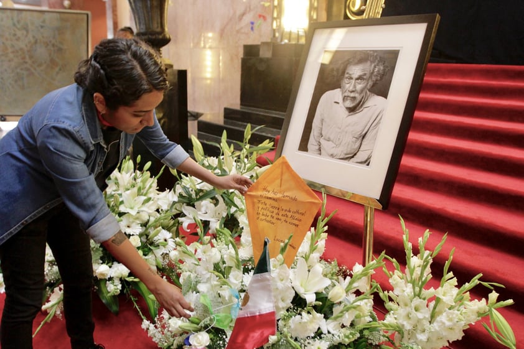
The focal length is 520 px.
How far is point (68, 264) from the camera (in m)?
1.941
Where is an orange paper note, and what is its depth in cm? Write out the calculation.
Location: (280, 209)
Endpoints: (274, 257), (285, 157)
Apparent span = √((285 - 274)² + (257 - 157)²) = 101 px
Real span ≈ 33.2 cm
Depth = focal length · real span / apparent span = 520 · 33.2 / 101 = 170.9 cm
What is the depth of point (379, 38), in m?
1.807
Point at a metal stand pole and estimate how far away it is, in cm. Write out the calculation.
Location: (368, 237)
Endpoints: (368, 206), (368, 287)
Apparent span = 287 - 206 = 81 px
Real span ≈ 30.0 cm
Depth = focal length · real span / apparent span = 520 · 30.0 / 81 = 192.6 cm
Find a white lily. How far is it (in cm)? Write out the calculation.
Location: (308, 280)
Endpoints: (298, 259), (315, 297)
Apparent span = √((315 - 298)² + (297 - 259)²) = 42 px
Real span ≈ 13.3 cm
Depth = focal length · real span / apparent span = 520 · 13.3 / 42 = 164.7 cm
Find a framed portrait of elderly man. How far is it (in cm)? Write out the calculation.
Location: (356, 104)
Endpoints: (326, 191), (386, 18)
Apparent span = √((386 - 326)² + (191 - 18)²) = 183 px
Real span ≈ 64.9 cm
Depth = focal length · real span / apparent span = 520 · 64.9 / 183 = 184.4 cm
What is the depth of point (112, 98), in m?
1.588
